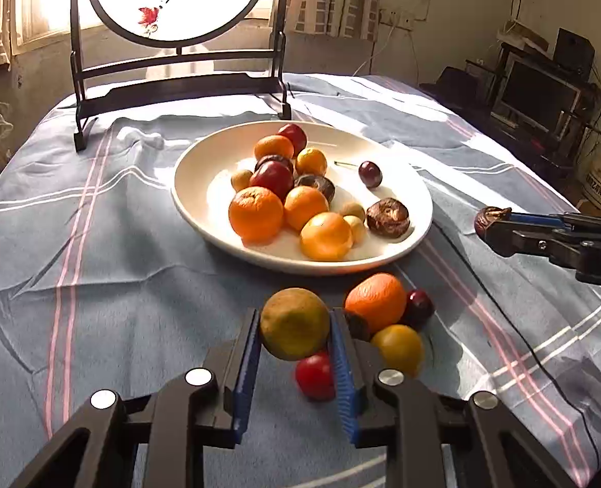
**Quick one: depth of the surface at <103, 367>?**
165 millimeters

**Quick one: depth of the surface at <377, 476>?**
139 millimeters

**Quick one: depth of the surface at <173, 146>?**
387 millimeters

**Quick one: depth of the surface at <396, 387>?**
70 millimeters

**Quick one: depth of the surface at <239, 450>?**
145 millimeters

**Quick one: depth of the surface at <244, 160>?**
356 millimeters

